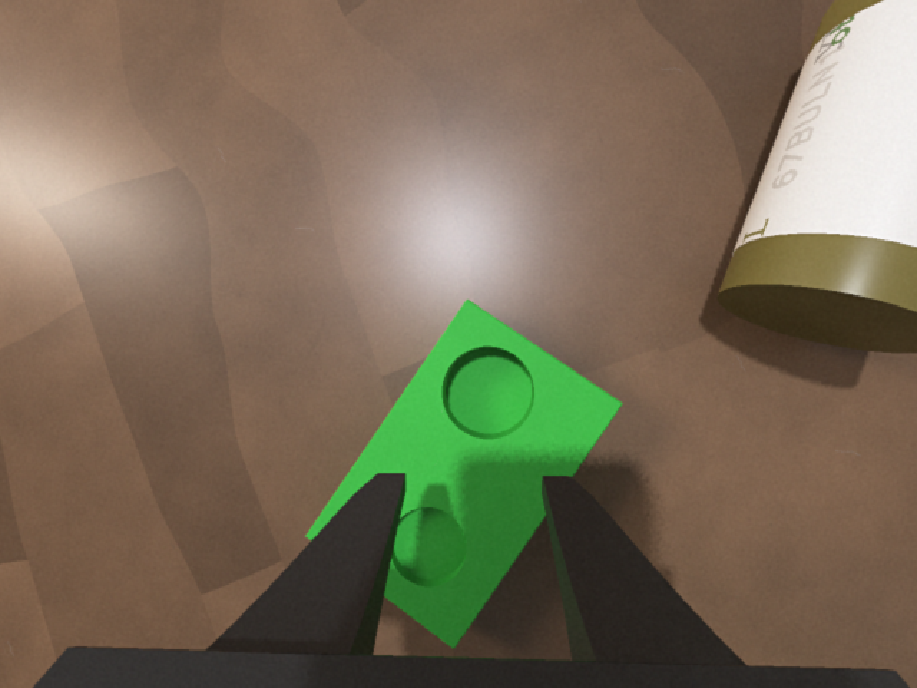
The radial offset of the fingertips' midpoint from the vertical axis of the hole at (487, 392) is 19 millimeters.
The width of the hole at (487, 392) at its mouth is 32 millimeters.
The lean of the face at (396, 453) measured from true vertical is 90 deg.
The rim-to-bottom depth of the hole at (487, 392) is 12 millimeters.
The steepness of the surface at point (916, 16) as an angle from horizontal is 40 deg.
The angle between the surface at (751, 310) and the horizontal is 90 deg.
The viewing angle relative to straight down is 6 deg.
